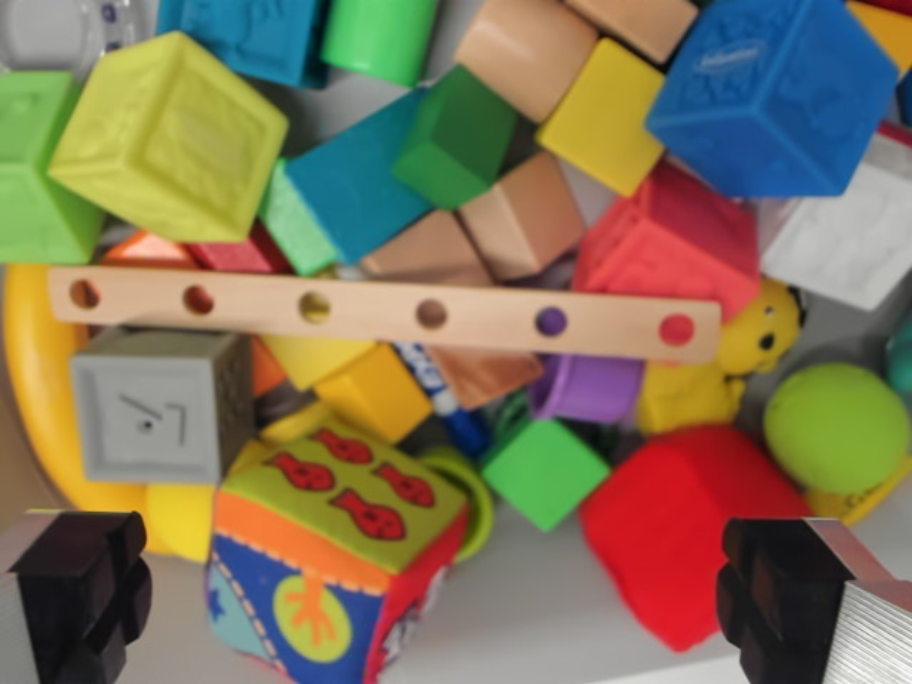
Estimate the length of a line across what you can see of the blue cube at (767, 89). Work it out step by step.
True size ≈ 7.5 cm
Edge pixels: (685, 45), (868, 143)
Size in the image = √((868 - 685)² + (143 - 45)²) = 208 px
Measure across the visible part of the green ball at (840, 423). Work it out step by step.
True size ≈ 5.6 cm
Edge pixels: (790, 474), (882, 382)
Size in the image = √((882 - 790)² + (474 - 382)²) = 130 px
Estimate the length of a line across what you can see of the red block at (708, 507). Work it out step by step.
True size ≈ 9.4 cm
Edge pixels: (621, 595), (762, 454)
Size in the image = √((762 - 621)² + (595 - 454)²) = 199 px
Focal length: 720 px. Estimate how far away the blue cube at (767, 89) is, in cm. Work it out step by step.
Distance from the camera = focal length · true size / size in the image = 720 · 7.5 / 208 = 26.0 cm
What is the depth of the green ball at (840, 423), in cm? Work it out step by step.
Distance from the camera = focal length · true size / size in the image = 720 · 5.6 / 130 = 31.0 cm
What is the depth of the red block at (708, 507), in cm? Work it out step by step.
Distance from the camera = focal length · true size / size in the image = 720 · 9.4 / 199 = 34.0 cm
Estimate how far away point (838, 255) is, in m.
0.291
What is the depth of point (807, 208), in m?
0.281
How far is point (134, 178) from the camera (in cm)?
25.0
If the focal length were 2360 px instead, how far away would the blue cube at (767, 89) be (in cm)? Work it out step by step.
Distance from the camera = focal length · true size / size in the image = 2360 · 7.5 / 208 = 85.1 cm
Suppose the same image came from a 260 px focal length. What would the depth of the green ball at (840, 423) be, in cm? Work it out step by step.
Distance from the camera = focal length · true size / size in the image = 260 · 5.6 / 130 = 11.2 cm
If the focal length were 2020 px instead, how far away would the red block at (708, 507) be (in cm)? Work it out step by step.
Distance from the camera = focal length · true size / size in the image = 2020 · 9.4 / 199 = 95.4 cm
